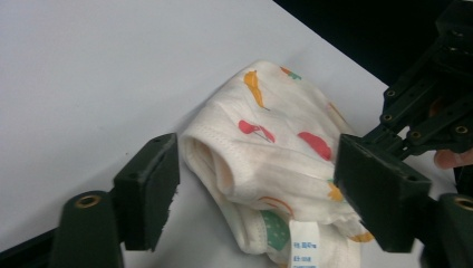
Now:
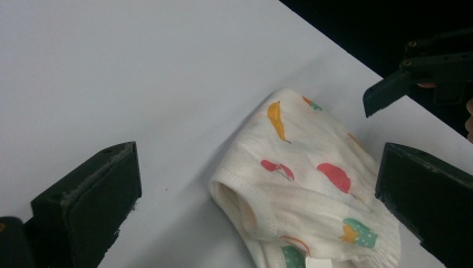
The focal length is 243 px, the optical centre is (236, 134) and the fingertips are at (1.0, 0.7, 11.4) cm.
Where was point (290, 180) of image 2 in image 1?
[270, 142]
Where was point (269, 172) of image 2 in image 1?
[247, 131]
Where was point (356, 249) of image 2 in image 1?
[342, 209]
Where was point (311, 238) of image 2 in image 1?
[295, 199]
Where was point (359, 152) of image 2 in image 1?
[339, 122]
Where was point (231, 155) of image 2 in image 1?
[206, 111]
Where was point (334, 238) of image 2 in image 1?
[319, 200]
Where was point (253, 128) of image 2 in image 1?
[230, 91]
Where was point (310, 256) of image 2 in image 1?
[294, 219]
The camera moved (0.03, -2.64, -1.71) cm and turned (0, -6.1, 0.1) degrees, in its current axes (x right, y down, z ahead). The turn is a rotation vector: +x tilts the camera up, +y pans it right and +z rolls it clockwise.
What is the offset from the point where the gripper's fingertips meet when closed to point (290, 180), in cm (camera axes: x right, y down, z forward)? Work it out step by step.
Match in image 1: (270, 142)
Lens distortion: small
With the camera's turn undone = (270, 142) rotated by (0, 6.1, -0.1) degrees = (297, 142)
Parallax in y = 142 − 180 = -38 px
Pixels from centre = 142 − 134 = 8 px
Depth = (focal length × move down − pixels from centre × move ahead) ÷ parallax = (243 × (-2.64) − 8 × (-1.71)) ÷ (-38) = (-641.52 − (-13.68)) ÷ (-38) = -627.84 ÷ (-38) = 16.5 cm
Right of the camera = (x − centre x) × depth ÷ focal length = (290 − 236) × 16.5 ÷ 243 = 3.7 cm
Down from the camera = (y − centre y) × depth ÷ focal length = (180 − 134) × 16.5 ÷ 243 = 3.1 cm
Offset = (right, down, depth) − fingertips = (3.7, 3.1, 16.5) − (1.0, 0.7, 11.4) = (2.7, 2.4, 5.1) cm
Would closing now pinch that exact spot? no
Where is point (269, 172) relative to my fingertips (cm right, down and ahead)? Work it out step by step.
Match in image 1: (247, 131)
Lens distortion: small
With the camera's turn undone = (247, 131) rotated by (0, 6.1, -0.1) degrees = (273, 131)
Parallax in y = 131 − 172 = -41 px
Pixels from centre = 131 − 134 = -3 px
Depth = (focal length × move down − pixels from centre × move ahead) ÷ parallax = (243 × (-2.64) − (-3) × (-1.71)) ÷ (-41) = (-641.52 − 5.13) ÷ (-41) = -646.65 ÷ (-41) = 15.8 cm
Right of the camera = (x − centre x) × depth ÷ focal length = (269 − 236) × 15.8 ÷ 243 = 2.1 cm
Down from the camera = (y − centre y) × depth ÷ focal length = (172 − 134) × 15.8 ÷ 243 = 2.5 cm
Offset = (right, down, depth) − fingertips = (2.1, 2.5, 15.8) − (1.0, 0.7, 11.4) = (1.1, 1.8, 4.4) cm
Would closing now pinch that exact spot? no
